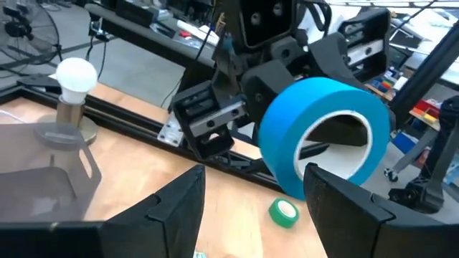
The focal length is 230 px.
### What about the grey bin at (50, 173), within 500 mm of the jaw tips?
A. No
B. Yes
B.

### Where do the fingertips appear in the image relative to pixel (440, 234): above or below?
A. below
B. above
B.

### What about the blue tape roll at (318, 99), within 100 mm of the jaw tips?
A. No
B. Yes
B.

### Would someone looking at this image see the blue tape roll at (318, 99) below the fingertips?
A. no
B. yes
A.

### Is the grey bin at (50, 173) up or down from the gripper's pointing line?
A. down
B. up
A.

